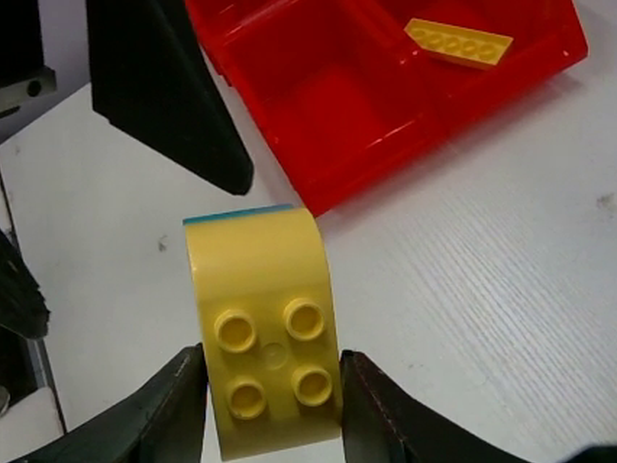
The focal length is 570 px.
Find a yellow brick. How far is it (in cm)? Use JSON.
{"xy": [259, 272], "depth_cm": 13.2}
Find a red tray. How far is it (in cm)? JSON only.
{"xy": [301, 16], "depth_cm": 49.5}
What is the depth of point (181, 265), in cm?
50.1
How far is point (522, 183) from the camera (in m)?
0.421
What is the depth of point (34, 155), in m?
0.650
